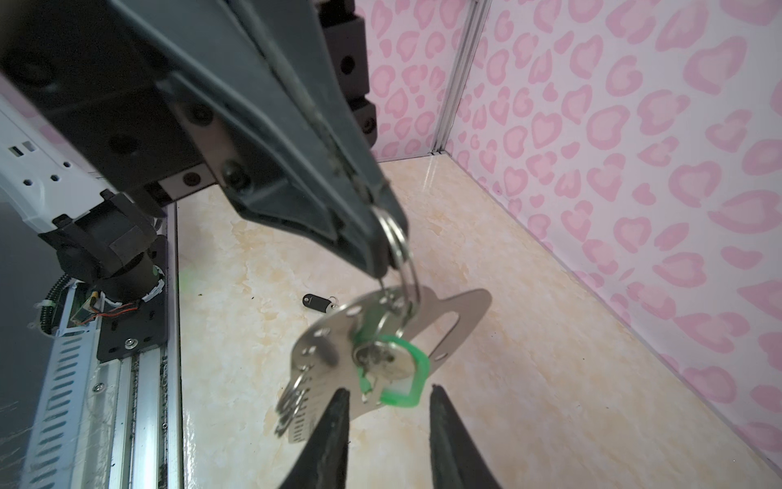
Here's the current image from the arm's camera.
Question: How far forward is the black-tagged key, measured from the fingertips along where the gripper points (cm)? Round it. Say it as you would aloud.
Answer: Twenty-nine centimetres.

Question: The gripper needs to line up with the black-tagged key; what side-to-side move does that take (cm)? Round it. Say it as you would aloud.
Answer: Left: eleven centimetres.

